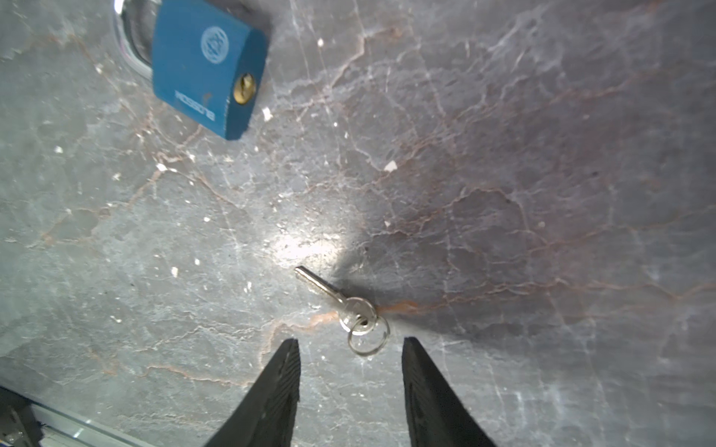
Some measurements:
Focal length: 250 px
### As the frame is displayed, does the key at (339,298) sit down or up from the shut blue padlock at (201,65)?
Down

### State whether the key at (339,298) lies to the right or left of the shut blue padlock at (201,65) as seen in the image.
Right

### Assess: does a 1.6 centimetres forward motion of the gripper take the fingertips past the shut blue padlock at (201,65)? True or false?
False

